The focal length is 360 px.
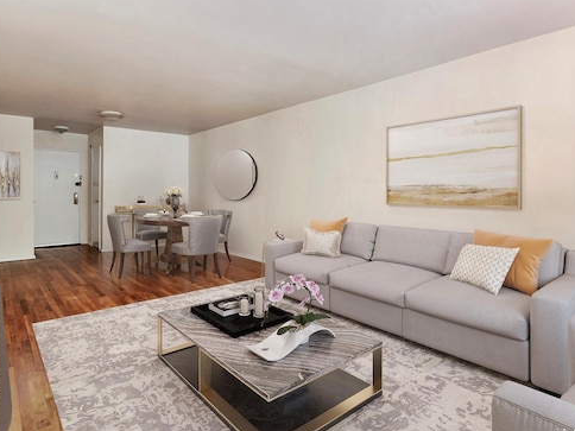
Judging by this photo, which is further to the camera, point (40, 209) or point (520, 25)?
point (40, 209)

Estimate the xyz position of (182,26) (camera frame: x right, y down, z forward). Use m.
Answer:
(-0.78, -1.42, 2.67)

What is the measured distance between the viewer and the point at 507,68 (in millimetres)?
2930

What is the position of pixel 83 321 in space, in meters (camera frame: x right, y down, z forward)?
(-1.82, 0.94, 3.34)

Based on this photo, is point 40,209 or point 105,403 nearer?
point 105,403

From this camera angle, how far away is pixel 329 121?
15.1ft

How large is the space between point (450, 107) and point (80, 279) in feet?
16.2

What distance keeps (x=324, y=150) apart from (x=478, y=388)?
325 cm

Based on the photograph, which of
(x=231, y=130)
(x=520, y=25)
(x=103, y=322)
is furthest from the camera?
(x=231, y=130)

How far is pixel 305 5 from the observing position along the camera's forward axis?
2.30 m

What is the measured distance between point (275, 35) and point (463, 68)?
1810mm

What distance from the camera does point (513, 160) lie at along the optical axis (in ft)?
9.65

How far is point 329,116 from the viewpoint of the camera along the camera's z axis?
4592mm

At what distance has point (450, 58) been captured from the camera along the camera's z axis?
10.6ft

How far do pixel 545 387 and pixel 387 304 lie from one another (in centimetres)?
110

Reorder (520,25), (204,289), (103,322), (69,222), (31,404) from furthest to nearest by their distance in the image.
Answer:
(69,222) → (204,289) → (103,322) → (520,25) → (31,404)

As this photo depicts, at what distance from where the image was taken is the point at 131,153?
7.16 m

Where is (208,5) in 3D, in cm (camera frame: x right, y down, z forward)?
(-52, -139, 234)

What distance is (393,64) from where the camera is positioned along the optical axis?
3402 mm

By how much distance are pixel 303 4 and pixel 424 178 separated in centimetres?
211

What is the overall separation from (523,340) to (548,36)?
7.70 feet

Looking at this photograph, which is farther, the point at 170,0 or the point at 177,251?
the point at 177,251

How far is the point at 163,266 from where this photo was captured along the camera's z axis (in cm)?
561
